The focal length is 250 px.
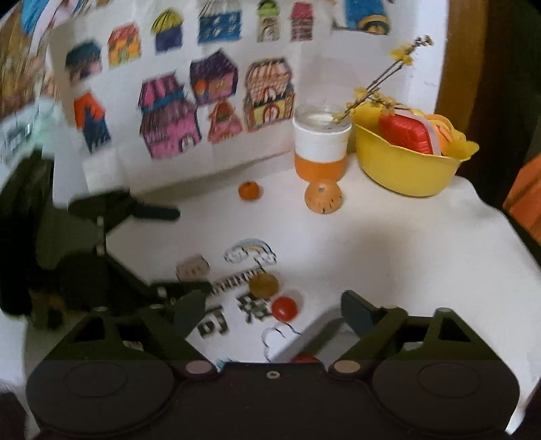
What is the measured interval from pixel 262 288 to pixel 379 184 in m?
0.260

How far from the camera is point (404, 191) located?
32.8 cm

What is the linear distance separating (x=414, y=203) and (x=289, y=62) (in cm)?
27.2

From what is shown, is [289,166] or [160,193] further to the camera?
[289,166]

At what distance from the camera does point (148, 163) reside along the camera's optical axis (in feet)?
0.971

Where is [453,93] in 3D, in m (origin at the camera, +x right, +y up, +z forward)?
(0.321, 0.250, 0.313)

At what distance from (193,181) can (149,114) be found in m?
0.119

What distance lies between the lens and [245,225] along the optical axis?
318 mm

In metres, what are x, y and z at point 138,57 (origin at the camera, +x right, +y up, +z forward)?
(-0.150, 0.196, 0.200)

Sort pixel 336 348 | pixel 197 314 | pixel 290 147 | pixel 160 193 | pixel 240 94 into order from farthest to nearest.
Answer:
pixel 290 147 > pixel 160 193 > pixel 240 94 > pixel 336 348 > pixel 197 314

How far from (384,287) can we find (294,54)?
1.034 ft

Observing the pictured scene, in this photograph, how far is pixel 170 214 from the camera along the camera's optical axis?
25.9cm

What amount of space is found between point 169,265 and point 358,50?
418 mm

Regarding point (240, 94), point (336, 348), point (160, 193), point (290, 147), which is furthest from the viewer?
point (290, 147)

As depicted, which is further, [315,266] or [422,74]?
[422,74]

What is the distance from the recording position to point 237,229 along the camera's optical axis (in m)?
0.313

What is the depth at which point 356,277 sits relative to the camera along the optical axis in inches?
10.14

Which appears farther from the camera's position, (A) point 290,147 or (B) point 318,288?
(A) point 290,147

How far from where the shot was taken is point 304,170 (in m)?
0.364

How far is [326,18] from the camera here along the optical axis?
254 mm

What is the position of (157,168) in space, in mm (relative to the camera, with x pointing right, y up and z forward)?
(-155, 86, 304)

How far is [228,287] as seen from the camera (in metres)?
0.256

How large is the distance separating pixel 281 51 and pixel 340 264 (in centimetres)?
28.0
